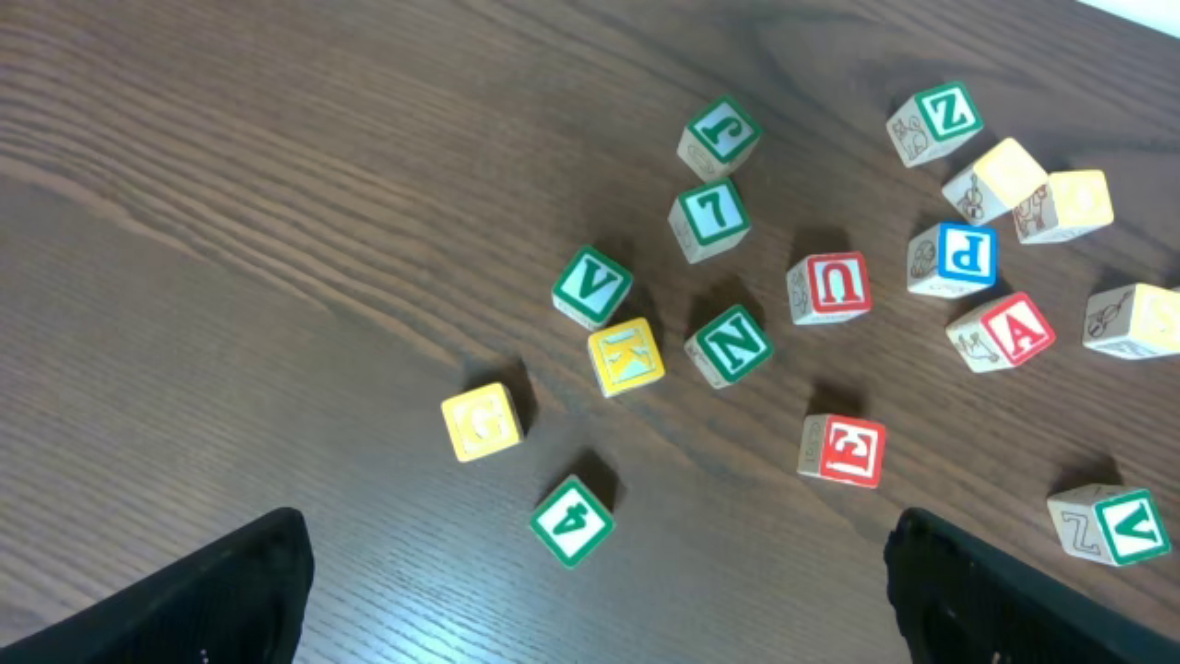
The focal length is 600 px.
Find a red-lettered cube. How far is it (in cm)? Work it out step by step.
Pixel: (841, 450)
Edge pixels: (837, 480), (847, 416)
Size in pixels = sqrt((847 - 837)**2 + (480 - 416)**2) = 65 px
Physical size ~ 3.0 cm
Distance from the camera = focal length * physical size / size in pixels = 600 * 3.0 / 65 = 27.7 cm
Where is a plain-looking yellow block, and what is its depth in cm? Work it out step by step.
Pixel: (476, 412)
Edge pixels: (449, 433), (513, 411)
Size in pixels = sqrt((513 - 449)**2 + (433 - 411)**2) = 68 px
Physical size ~ 3.2 cm
Distance from the camera = focal length * physical size / size in pixels = 600 * 3.2 / 68 = 28.2 cm
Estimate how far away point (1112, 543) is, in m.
0.279
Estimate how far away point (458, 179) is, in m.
0.333
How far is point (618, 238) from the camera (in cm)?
33.0
